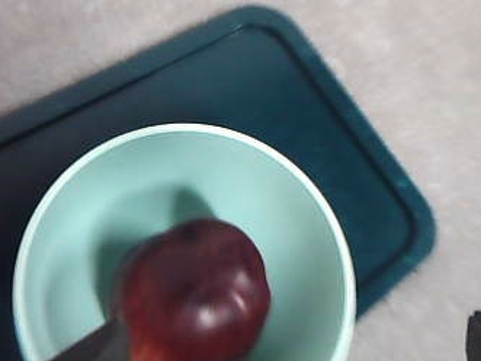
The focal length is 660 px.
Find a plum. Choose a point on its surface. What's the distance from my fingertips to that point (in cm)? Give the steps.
Where the fingertips would meet: at (305, 334), depth ≈ 12.3 cm
Plum: at (193, 299), depth ≈ 23.0 cm
Ahead = object depth - fingertip depth = 23.0 - 12.3 = 10.7 cm
Right of the fingertips ≈ -3.8 cm
Down from the fingertips ≈ 1.3 cm
Distance = √(ahead² + right² + down²) = √(10.7² + (-3.8)² + 1.3²) = 11.4 cm
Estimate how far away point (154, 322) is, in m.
0.229
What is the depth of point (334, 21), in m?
0.377
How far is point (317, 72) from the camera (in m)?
0.355
